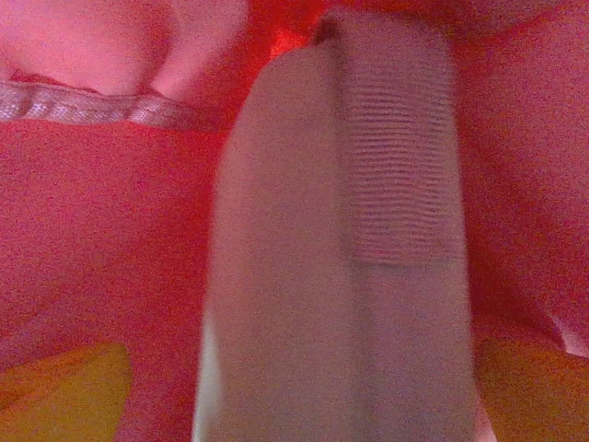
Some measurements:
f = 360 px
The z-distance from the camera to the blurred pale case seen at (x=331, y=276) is 74 mm.
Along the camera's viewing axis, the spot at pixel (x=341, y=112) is 77 mm out.
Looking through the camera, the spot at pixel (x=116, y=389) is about 87 mm away.
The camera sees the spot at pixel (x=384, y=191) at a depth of 73 mm.
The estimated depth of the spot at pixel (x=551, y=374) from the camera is 69 mm.
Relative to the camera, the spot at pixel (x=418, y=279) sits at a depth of 74 mm.
